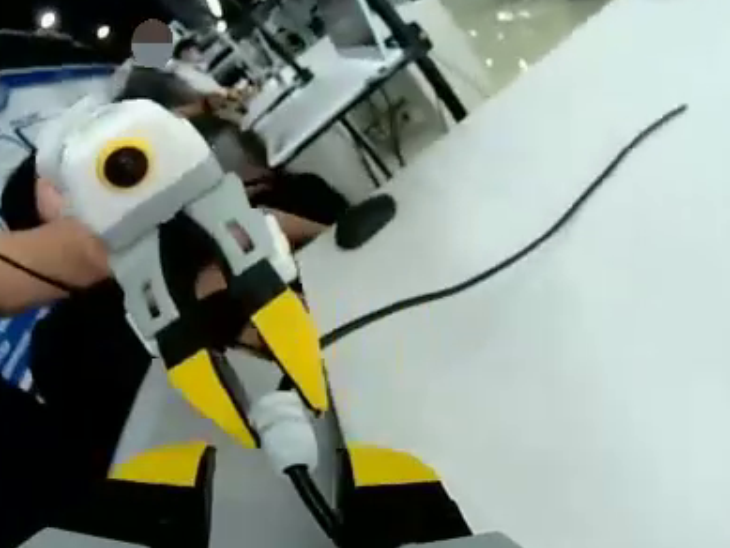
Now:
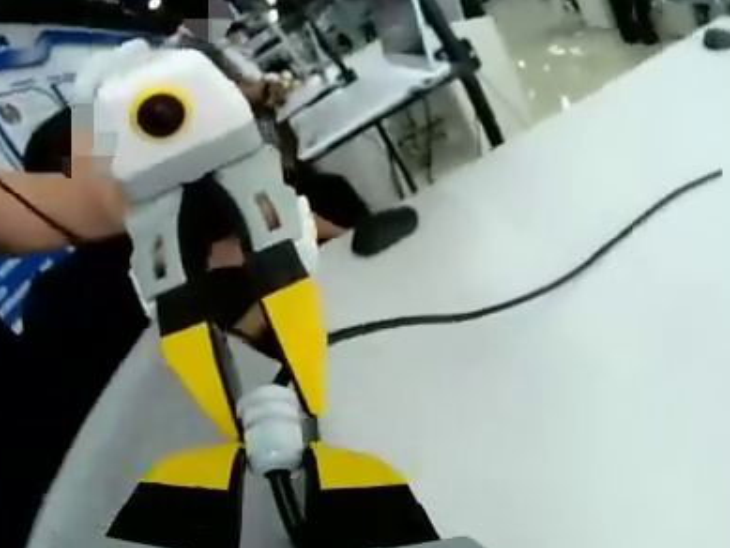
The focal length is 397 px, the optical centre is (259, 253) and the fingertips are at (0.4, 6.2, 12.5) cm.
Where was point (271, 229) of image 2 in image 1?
[246, 252]
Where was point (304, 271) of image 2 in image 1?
[283, 284]
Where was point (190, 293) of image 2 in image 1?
[185, 325]
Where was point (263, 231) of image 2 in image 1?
[239, 255]
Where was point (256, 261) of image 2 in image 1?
[238, 283]
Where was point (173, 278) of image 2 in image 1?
[167, 315]
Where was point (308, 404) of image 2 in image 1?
[311, 402]
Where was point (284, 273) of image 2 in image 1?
[266, 289]
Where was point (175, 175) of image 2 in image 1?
[149, 218]
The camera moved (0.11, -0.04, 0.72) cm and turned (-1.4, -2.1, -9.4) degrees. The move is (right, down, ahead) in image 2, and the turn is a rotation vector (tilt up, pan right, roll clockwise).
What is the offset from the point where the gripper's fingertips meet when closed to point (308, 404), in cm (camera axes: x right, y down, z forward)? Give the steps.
In image 1: (311, 402)
Lens distortion: small
With the camera's turn undone = (311, 402) rotated by (1.4, 2.1, 9.4) degrees = (301, 399)
Shift in x = 301 - 308 = -7 px, too small to triangulate
Estimated depth ≈ 14.2 cm
Right of the camera ≈ 1.9 cm
Down from the camera ≈ 5.7 cm
From the fingertips = (right, down, depth) - fingertips = (1.9, 5.7, 14.2) - (0.4, 6.2, 12.5) = (1.5, -0.5, 1.7) cm
Between the fingers? no
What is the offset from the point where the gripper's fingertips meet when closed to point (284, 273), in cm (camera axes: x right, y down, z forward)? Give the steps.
In image 1: (266, 289)
Lens distortion: small
With the camera's turn undone = (266, 289) rotated by (1.4, 2.1, 9.4) degrees = (275, 281)
Shift in x = 275 - 284 = -9 px, too small to triangulate
Estimated depth ≈ 16.3 cm
Right of the camera = (x - centre x) * depth / focal length = (284 - 259) * 16.3 / 397 = 1.0 cm
Down from the camera = (y - centre y) * depth / focal length = (273 - 253) * 16.3 / 397 = 0.8 cm
From the fingertips = (right, down, depth) - fingertips = (1.0, 0.8, 16.3) - (0.4, 6.2, 12.5) = (0.6, -5.4, 3.8) cm
Between the fingers? no
